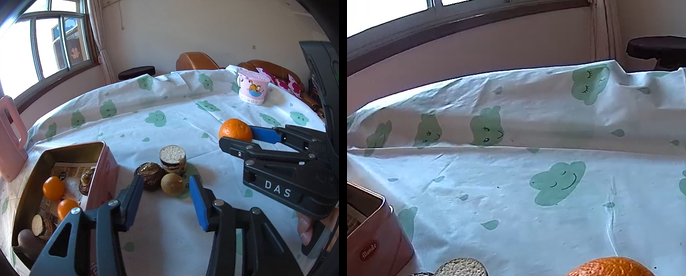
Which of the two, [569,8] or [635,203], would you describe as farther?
[569,8]

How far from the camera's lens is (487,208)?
9.85 inches

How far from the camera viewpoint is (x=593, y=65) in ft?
1.179

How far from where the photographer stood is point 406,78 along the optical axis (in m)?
1.340

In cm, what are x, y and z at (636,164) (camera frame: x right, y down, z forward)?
(10.4, 2.2, 26.2)

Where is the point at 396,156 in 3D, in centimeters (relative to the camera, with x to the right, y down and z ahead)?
(-15.8, 1.4, 39.7)

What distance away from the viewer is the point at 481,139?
0.368 m

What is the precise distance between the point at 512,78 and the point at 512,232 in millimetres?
219

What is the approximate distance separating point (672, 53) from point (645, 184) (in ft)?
5.741

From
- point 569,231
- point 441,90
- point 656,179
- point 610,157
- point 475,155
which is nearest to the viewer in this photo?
point 569,231

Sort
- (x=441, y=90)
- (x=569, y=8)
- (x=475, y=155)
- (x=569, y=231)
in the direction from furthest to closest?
(x=569, y=8), (x=441, y=90), (x=475, y=155), (x=569, y=231)

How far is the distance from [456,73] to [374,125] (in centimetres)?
110.8

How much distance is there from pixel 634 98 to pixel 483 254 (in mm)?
204

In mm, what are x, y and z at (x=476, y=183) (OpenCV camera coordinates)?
(-36, 40, 290)

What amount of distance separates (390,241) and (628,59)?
7.653ft

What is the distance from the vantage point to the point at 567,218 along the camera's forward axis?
0.216 metres

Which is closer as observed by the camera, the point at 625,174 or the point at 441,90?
the point at 625,174

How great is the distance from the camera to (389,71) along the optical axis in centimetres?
127.1

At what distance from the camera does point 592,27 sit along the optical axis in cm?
223.1

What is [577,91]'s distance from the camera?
1.117 ft

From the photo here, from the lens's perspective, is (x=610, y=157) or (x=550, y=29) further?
(x=550, y=29)

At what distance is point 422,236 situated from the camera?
0.238 meters

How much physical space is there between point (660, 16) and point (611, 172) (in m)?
2.286
